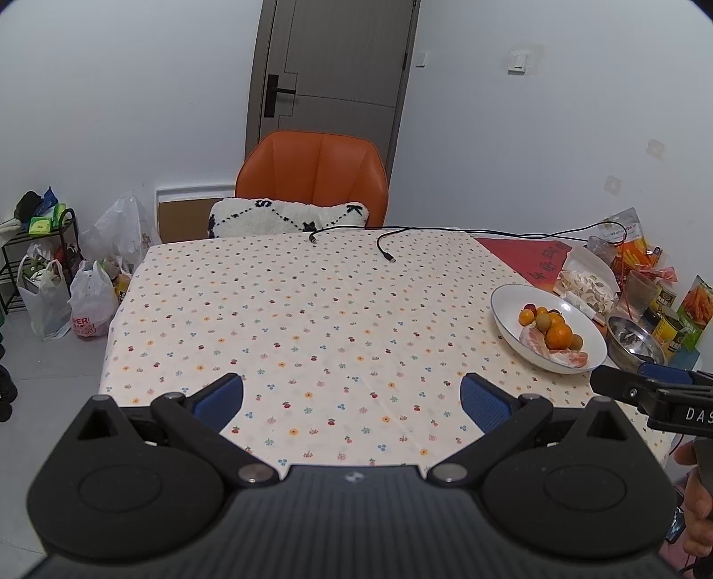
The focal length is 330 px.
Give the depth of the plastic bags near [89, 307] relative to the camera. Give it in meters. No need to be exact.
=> 1.1 m
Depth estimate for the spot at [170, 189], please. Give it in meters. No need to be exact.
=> 1.5 m
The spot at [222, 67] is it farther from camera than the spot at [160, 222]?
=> no
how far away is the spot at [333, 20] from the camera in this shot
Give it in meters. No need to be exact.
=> 1.3 m
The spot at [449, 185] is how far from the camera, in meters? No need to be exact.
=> 1.5 m
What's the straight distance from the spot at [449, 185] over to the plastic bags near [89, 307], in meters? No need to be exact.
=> 1.8 m
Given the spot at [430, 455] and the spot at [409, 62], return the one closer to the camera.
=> the spot at [430, 455]
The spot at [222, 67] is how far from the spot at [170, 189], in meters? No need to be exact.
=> 0.7 m
